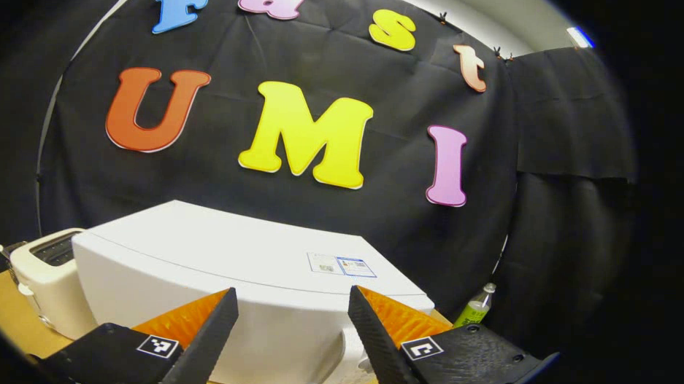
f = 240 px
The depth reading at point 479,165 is 73 cm.
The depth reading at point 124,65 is 36 cm.
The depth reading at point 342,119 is 62 cm.
